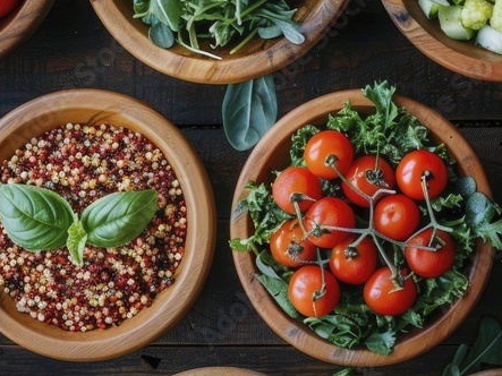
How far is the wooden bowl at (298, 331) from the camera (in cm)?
97.6
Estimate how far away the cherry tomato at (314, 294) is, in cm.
96.2
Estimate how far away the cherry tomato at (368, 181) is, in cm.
97.0
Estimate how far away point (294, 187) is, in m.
0.960
